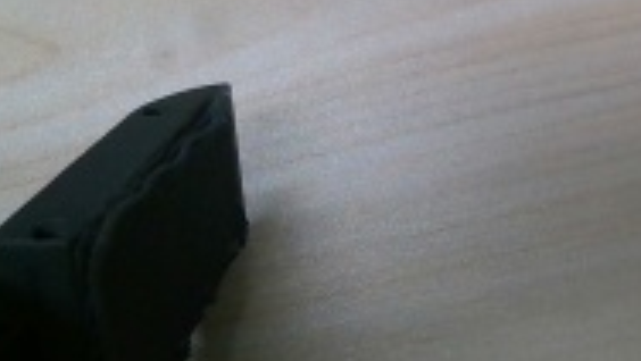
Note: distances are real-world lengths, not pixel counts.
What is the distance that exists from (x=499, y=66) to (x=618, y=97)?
0.020m

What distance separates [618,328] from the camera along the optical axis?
98 mm

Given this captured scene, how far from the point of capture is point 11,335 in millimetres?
70

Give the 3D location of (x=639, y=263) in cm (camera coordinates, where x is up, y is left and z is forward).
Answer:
(-1.2, -4.5, 10.1)

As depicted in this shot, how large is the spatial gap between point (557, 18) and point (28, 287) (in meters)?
0.086

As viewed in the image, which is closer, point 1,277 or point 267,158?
point 1,277

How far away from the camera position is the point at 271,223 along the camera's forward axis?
113 millimetres

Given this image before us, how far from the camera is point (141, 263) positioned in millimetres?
74

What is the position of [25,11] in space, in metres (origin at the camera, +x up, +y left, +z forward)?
(0.029, 0.049, 0.135)

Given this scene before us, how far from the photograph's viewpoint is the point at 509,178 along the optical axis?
0.109 m

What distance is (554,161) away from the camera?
4.26 inches

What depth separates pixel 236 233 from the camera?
10.2cm

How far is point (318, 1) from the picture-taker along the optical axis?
0.126m

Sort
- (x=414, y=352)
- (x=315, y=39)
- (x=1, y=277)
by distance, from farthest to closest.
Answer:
(x=315, y=39)
(x=414, y=352)
(x=1, y=277)

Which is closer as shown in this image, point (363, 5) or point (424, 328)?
point (424, 328)

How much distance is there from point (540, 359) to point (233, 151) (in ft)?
0.160

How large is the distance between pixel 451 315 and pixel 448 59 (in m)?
0.041

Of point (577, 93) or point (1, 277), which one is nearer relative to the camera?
point (1, 277)

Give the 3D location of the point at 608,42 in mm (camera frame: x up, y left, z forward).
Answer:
(22, -47, 113)

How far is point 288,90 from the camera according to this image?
121 millimetres

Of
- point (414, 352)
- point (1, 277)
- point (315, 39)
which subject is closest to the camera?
point (1, 277)

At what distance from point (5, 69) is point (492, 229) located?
8.3 centimetres

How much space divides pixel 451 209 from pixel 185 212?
42mm
